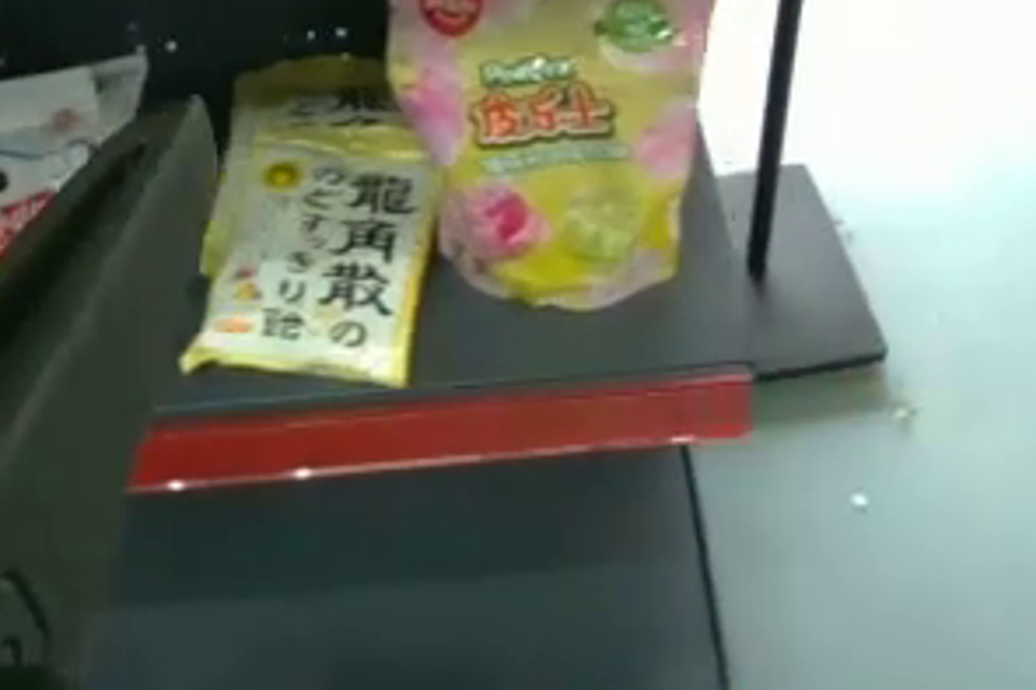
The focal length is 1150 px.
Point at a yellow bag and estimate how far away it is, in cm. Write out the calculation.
Position in the image: (313, 232)
Edges: (236, 235), (426, 262)
Size in the image = √((426 − 236)² + (262 − 235)²) = 192 px
Actual size ≈ 11.8 cm
Distance = focal length × actual size ÷ size in the image = 1150 × 11.8 ÷ 192 = 70.7 cm
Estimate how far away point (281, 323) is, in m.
0.668
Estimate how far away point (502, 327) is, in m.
0.689
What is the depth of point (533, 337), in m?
0.686
